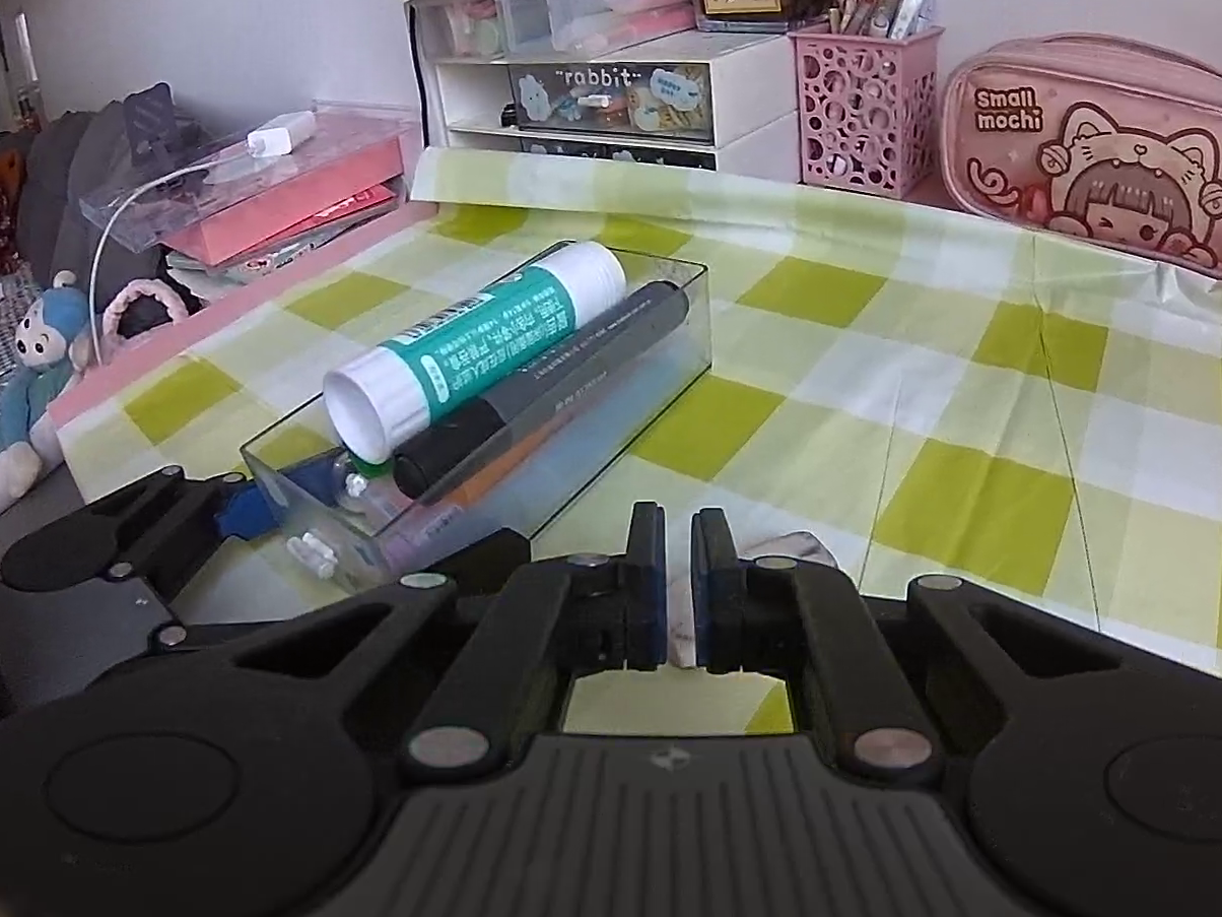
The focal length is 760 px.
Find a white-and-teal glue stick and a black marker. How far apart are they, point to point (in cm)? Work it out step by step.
White-and-teal glue stick: pixel (474, 348), depth ≈ 21.7 cm
Black marker: pixel (553, 389), depth ≈ 22.5 cm
Difference across the image ≈ 2.6 cm
Depth difference = 22.5 - 21.7 = 0.8 cm
Total distance = sqrt(difference across the image^2 + depth difference^2) = sqrt(2.6^2 + 0.8^2) = 2.7 cm
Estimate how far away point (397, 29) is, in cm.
68.7
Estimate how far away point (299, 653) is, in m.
0.07
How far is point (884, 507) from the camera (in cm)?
22.7
